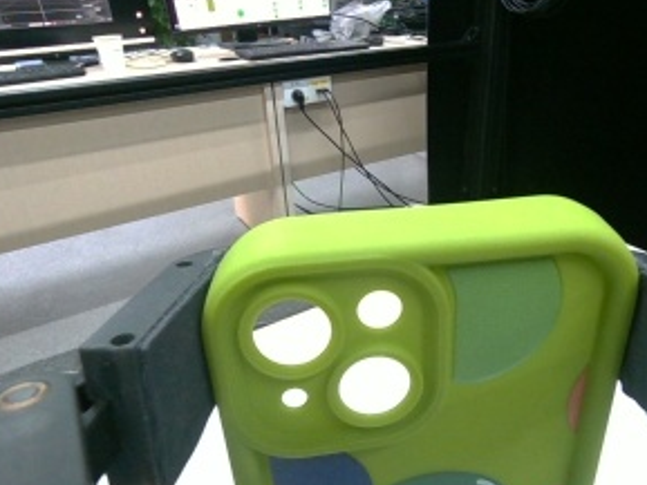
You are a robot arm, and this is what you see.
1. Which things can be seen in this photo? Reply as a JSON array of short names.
["phone case", "gripper jaws", "desk", "monitors", "keyboards", "mouse", "cup", "power socket", "cables", "plastic bag"]
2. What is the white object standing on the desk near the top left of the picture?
A cup
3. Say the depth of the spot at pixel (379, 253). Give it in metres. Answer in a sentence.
In this image, the depth of the spot at pixel (379, 253) is roughly 0.08 m.
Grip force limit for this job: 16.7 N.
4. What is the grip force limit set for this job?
16.7 N
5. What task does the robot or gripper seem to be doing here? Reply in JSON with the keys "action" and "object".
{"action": "holding between the gripper jaws", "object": "lime-green phone case"}
